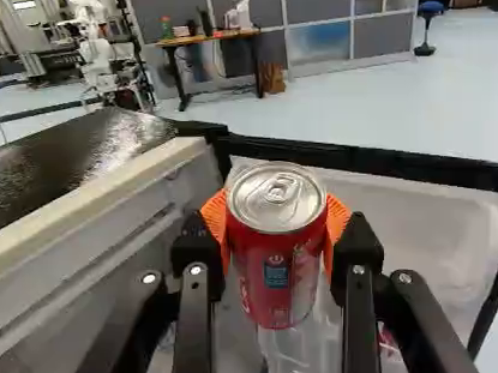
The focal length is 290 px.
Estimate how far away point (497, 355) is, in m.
0.85
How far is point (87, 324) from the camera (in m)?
0.50
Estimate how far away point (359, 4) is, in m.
3.61
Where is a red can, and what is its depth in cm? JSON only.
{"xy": [275, 199], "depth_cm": 15.7}
